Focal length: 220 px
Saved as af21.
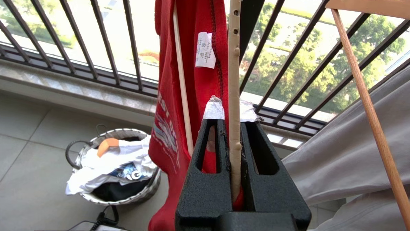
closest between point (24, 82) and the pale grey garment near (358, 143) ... pale grey garment near (358, 143)
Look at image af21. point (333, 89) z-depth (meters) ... 0.961
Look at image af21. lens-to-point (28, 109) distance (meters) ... 1.466
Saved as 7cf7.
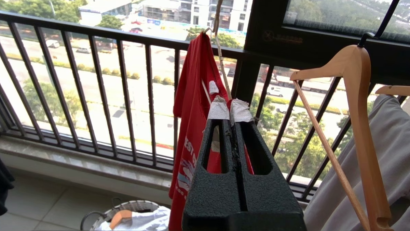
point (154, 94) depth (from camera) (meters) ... 1.105
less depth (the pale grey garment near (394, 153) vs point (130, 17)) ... pale grey garment near (394, 153)
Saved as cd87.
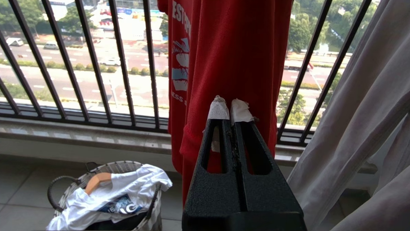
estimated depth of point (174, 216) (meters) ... 1.181
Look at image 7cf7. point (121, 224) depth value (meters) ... 1.089
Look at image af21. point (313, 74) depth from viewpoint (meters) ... 0.903
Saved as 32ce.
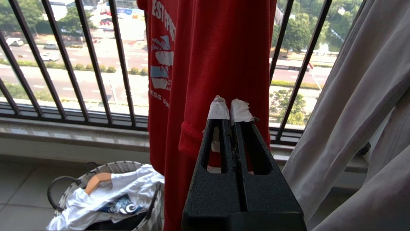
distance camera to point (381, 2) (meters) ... 0.410
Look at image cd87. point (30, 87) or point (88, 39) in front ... point (88, 39)
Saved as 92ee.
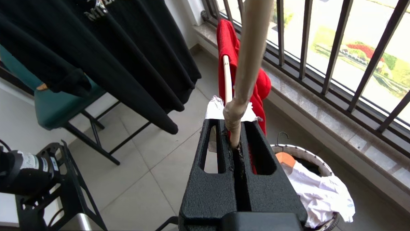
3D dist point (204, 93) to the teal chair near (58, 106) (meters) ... 0.923
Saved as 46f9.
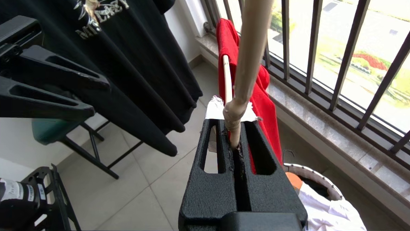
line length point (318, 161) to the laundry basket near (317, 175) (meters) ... 0.370
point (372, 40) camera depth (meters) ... 0.620
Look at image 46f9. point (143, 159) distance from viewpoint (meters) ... 1.491
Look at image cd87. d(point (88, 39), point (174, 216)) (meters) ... 0.946
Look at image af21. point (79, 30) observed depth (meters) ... 1.020
